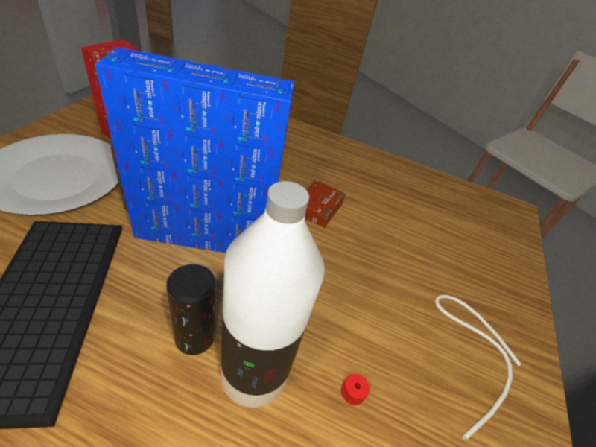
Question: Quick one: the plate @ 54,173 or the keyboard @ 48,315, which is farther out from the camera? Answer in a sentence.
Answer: From the camera's viewpoint, the farther of the keyboard @ 48,315 and the plate @ 54,173 is the plate.

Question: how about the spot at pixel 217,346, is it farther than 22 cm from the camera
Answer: yes

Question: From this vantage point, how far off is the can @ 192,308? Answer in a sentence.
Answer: The image puts the can @ 192,308 at a depth of 39.9 cm.

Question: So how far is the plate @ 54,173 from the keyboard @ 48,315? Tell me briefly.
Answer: Straight-line distance, the plate @ 54,173 to the keyboard @ 48,315: 31.7 cm.

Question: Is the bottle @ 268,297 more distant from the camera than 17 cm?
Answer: yes

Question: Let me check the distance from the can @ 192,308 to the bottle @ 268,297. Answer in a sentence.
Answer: The actual distance between the can @ 192,308 and the bottle @ 268,297 is close to 15.1 cm.

